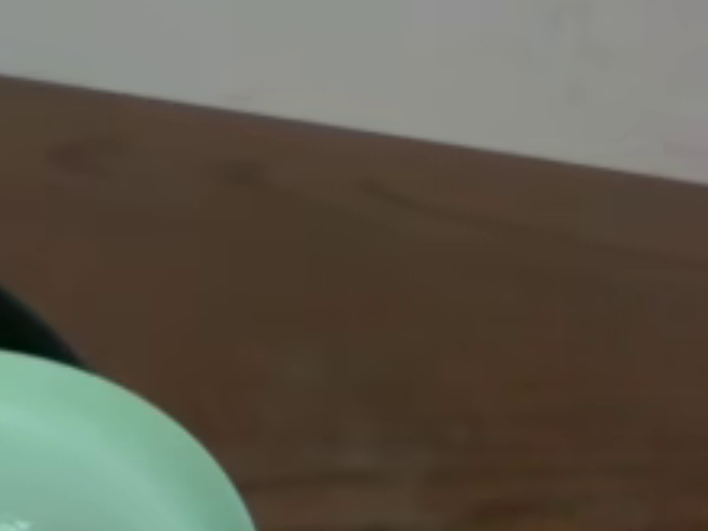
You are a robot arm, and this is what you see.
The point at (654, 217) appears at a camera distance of 25.0 inches.
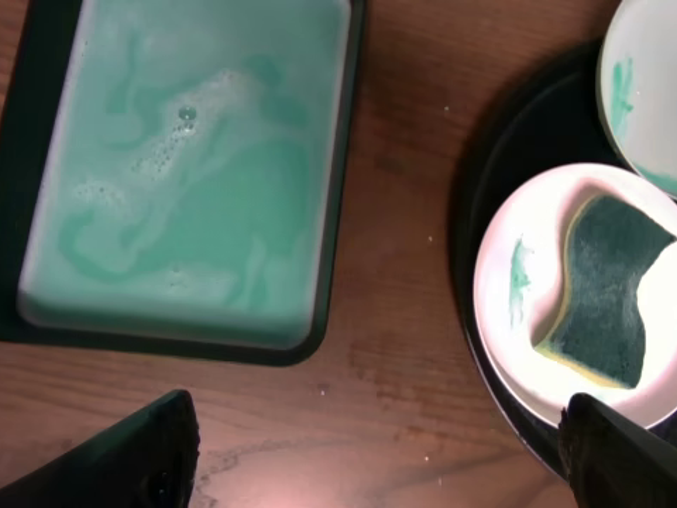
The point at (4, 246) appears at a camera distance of 10.6 inches.
